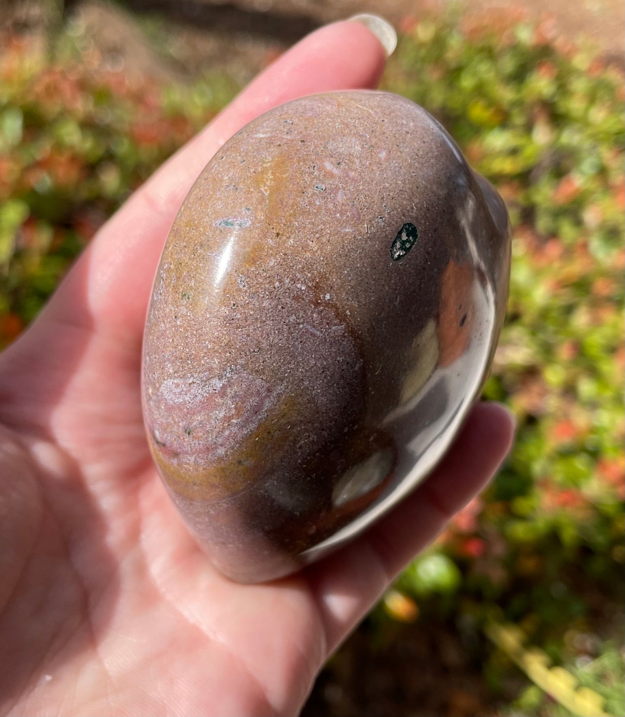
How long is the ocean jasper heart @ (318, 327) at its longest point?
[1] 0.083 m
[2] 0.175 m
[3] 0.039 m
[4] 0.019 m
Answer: [1]
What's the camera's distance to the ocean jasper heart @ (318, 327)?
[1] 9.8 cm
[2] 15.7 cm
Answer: [2]
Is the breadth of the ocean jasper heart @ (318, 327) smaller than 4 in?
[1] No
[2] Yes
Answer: [2]
